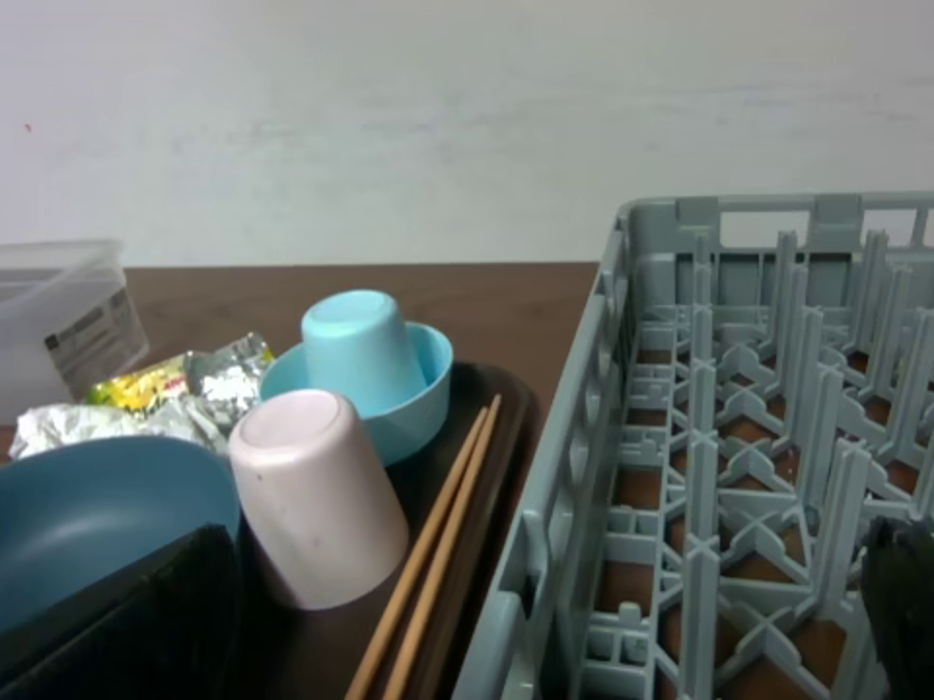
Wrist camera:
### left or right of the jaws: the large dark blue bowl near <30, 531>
Looks like left.

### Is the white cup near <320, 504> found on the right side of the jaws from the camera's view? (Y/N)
N.

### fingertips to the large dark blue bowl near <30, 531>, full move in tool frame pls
It's 27.1 cm to the left, 15.6 cm down and 18.8 cm forward in the gripper's frame.

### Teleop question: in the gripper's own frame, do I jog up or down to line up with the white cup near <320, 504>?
In the gripper's own frame, pointing straight at the white cup near <320, 504> requires the gripper to move down.

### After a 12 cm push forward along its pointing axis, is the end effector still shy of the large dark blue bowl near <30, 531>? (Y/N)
Y.

